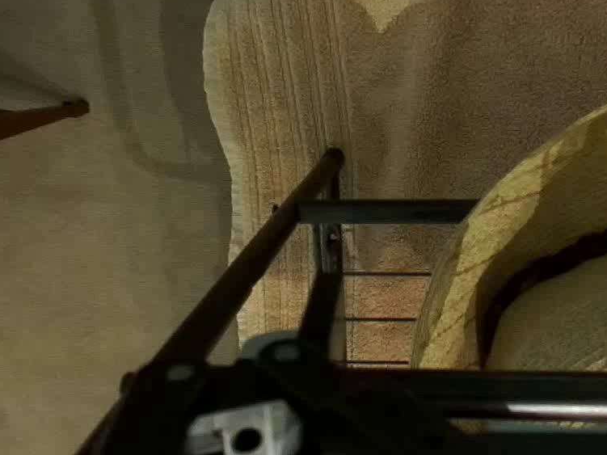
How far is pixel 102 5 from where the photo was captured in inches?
50.60

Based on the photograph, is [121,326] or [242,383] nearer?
[242,383]

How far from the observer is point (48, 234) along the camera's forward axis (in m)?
1.489

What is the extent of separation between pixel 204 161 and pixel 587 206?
1.109 metres

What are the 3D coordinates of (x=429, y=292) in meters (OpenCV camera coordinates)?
(0.064, 0.033, 0.293)

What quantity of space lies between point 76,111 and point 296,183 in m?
0.996

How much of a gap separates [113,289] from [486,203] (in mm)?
1347

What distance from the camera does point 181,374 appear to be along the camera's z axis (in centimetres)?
10.9

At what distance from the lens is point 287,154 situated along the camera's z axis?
0.476 metres

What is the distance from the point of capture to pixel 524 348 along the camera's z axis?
26.6cm

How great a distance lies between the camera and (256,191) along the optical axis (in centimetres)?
49.0

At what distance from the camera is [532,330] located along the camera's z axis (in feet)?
0.881

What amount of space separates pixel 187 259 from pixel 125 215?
0.170 metres

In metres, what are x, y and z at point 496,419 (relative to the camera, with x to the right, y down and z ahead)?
(0.055, 0.055, 0.162)

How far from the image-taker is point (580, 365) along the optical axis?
0.768ft

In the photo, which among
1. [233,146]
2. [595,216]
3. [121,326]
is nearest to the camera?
[595,216]

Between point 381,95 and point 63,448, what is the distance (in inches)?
62.39

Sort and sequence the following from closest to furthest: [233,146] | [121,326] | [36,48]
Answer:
[233,146] → [36,48] → [121,326]

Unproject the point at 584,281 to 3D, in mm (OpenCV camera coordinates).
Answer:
(136, 26, 272)

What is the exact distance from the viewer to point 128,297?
1.493m

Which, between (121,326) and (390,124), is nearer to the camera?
(390,124)

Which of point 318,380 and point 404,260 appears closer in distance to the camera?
point 318,380

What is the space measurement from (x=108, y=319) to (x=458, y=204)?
1.348 meters
